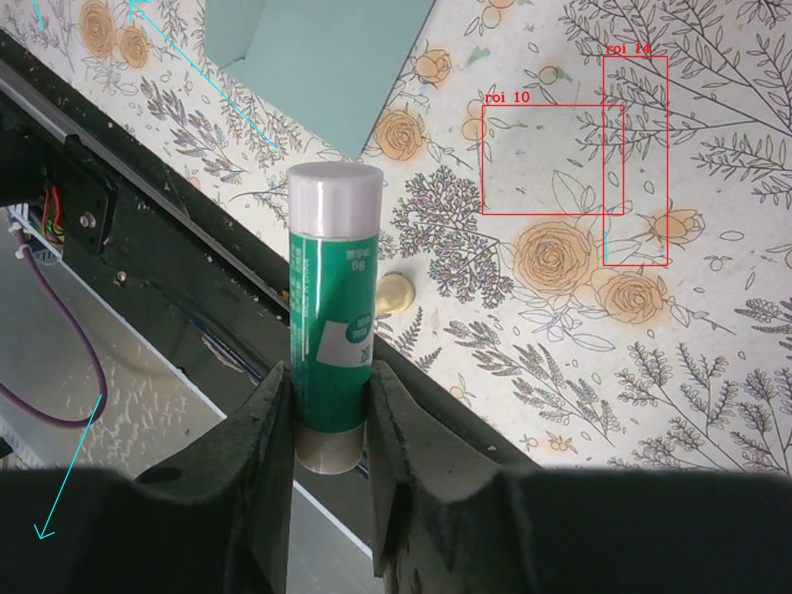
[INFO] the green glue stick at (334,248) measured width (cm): 1.9
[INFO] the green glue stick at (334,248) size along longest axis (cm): 7.4
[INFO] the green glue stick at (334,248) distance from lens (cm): 10.8
